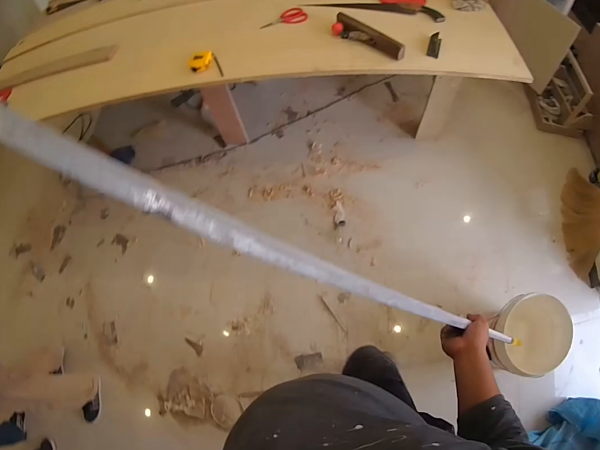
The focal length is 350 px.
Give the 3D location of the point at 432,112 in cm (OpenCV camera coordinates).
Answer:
(60.3, -51.8, 145.2)

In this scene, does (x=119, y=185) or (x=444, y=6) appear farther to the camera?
(x=444, y=6)

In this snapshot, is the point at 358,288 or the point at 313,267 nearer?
the point at 313,267

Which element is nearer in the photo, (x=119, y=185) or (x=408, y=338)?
(x=119, y=185)

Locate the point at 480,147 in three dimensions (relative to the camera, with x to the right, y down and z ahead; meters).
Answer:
(0.934, -0.404, 1.593)

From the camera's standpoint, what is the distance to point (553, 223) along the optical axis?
1.418m

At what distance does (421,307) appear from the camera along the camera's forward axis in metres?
0.449

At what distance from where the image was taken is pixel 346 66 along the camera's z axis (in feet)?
2.924

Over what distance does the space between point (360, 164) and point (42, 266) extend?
70.22 inches

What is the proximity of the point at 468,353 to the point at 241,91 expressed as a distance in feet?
5.752

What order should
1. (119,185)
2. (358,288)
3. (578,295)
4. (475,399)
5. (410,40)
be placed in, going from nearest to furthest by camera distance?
(119,185) < (358,288) < (475,399) < (410,40) < (578,295)

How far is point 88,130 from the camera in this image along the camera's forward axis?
1.828 meters

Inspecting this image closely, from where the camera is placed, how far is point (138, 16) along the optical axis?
1.071 m

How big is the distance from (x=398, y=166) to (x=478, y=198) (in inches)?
16.59

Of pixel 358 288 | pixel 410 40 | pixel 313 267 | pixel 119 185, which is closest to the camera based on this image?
pixel 119 185

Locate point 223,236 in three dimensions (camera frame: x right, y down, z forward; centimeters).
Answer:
(-5.5, 0.9, 24.5)

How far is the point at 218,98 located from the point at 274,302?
90.8cm

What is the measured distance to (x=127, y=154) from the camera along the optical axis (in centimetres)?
171.3

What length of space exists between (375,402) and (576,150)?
198.4 centimetres

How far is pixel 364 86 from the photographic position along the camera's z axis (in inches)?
70.89

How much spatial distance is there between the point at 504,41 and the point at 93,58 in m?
1.470

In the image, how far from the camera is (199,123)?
1.782 m

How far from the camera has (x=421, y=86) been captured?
70.60 inches
